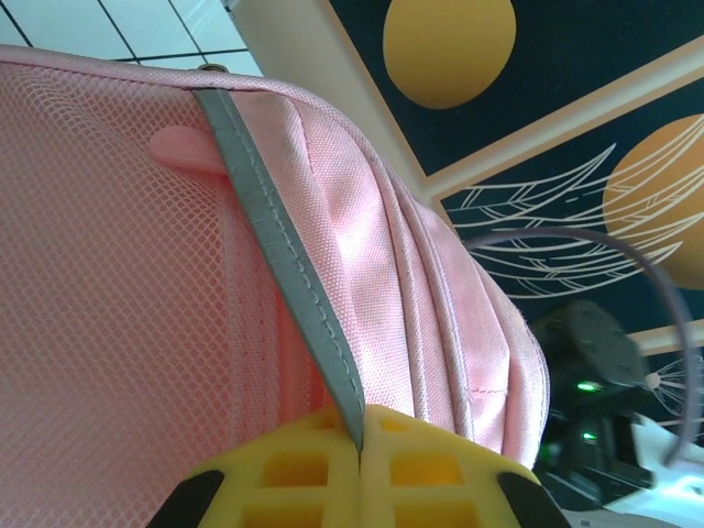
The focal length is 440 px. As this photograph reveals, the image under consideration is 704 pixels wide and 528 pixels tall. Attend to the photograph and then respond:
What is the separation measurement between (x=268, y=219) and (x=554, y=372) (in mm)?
224

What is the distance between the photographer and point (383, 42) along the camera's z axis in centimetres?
61.8

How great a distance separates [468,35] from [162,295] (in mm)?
591

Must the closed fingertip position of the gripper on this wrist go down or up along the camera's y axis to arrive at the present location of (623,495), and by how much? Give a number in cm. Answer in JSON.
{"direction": "down", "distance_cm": 12.0}

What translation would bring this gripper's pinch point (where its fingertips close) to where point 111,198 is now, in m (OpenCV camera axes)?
(-0.063, -0.052, 0.019)

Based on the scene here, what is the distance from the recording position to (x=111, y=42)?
45.3cm

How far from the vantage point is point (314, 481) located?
0.072 metres

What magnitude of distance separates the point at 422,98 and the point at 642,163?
300mm

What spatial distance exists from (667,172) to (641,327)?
23.2 centimetres

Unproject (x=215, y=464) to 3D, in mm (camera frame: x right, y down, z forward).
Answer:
(-21, 30, 66)

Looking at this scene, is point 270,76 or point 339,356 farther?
point 270,76

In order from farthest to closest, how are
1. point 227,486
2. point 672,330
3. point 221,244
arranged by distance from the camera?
point 672,330, point 221,244, point 227,486

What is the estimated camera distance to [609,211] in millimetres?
587

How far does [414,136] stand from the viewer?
0.659 metres

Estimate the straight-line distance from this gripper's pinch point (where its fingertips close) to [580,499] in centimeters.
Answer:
28.2

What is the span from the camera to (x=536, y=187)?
2.020ft

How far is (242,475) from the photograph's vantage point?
6.4 centimetres

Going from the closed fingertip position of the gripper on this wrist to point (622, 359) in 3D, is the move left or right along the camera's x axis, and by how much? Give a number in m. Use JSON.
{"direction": "right", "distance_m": 0.159}

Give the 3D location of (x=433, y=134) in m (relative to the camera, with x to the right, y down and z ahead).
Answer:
(0.125, -0.196, 0.646)

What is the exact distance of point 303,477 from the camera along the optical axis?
7.2 cm

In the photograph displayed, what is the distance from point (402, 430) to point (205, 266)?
6.6cm

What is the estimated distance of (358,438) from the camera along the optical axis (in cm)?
7.4

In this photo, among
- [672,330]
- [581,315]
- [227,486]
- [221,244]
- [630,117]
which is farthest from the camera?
[672,330]

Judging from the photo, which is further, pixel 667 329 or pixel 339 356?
pixel 667 329

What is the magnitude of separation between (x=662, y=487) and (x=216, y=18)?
698mm

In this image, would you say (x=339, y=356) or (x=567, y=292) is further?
(x=567, y=292)

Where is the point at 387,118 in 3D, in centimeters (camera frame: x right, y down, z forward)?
(5.8, -22.6, 66.3)
